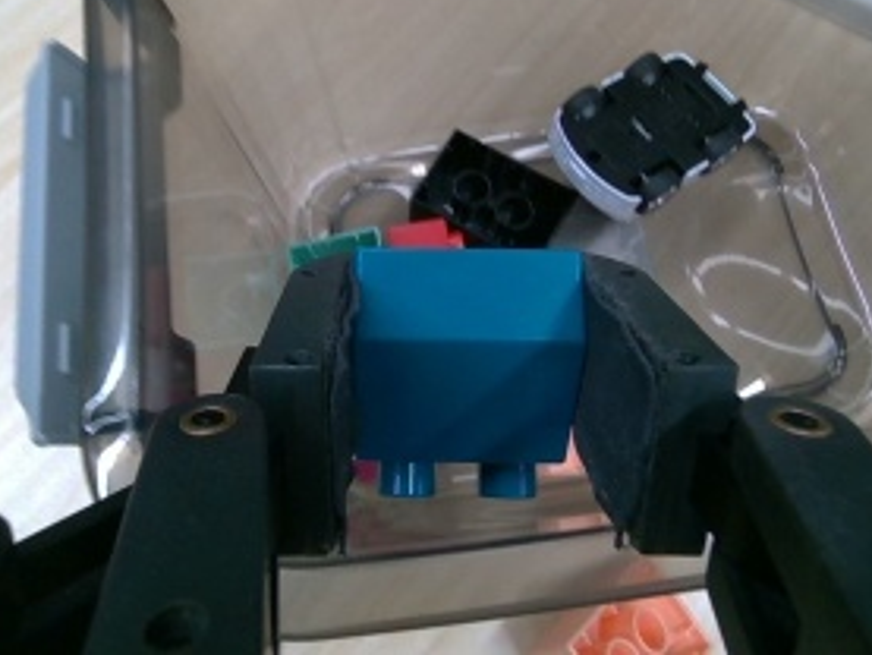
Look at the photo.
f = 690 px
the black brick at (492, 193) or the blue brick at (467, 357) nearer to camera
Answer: the blue brick
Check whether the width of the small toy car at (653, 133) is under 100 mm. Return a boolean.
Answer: true
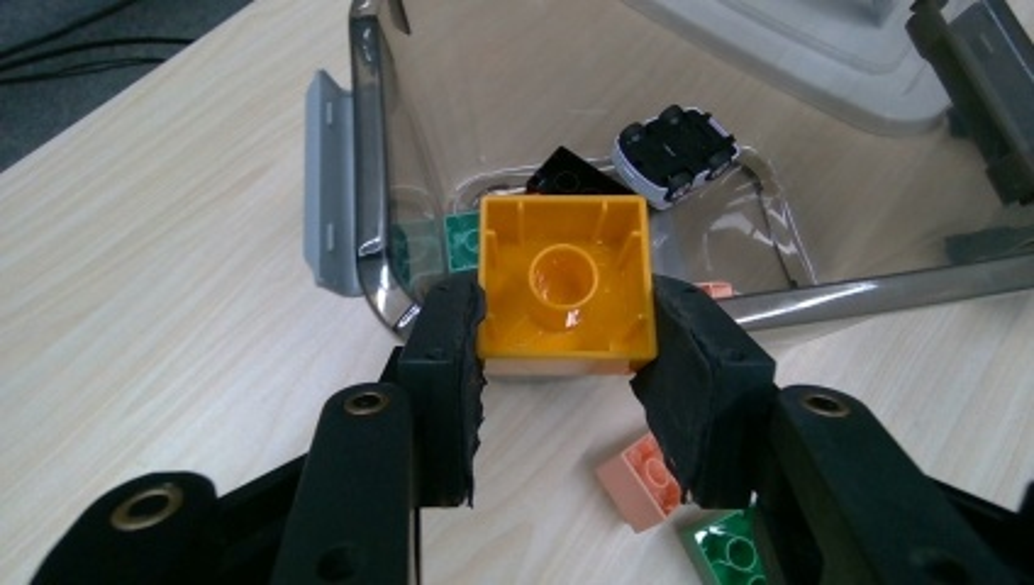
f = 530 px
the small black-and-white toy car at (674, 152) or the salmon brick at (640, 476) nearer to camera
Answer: the salmon brick
